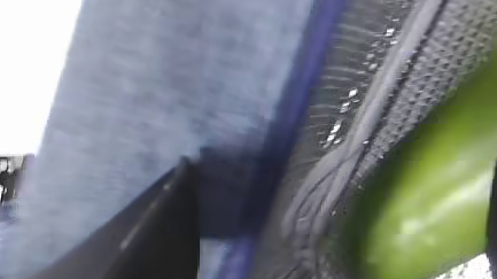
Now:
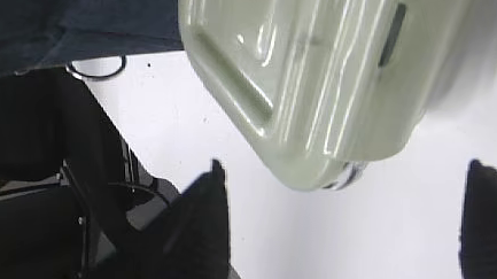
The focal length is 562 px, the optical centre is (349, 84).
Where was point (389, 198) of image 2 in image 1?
out of view
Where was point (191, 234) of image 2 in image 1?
on the gripper
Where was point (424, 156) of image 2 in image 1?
out of view
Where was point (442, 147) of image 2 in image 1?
out of view
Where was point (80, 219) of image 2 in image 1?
out of view
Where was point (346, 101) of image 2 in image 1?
out of view
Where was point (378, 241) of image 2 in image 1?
out of view
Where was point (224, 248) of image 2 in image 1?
on the gripper
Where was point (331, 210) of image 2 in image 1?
out of view
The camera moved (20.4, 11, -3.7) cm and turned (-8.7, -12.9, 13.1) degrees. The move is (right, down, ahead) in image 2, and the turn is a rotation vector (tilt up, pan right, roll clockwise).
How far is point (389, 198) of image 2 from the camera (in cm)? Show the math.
In image 1: out of view, so can't triangulate
Depth by eye ≈ 23.6 cm
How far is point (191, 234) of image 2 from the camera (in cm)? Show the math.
In image 1: it moves with the camera, so can't triangulate
Depth by eye ≈ 9.3 cm
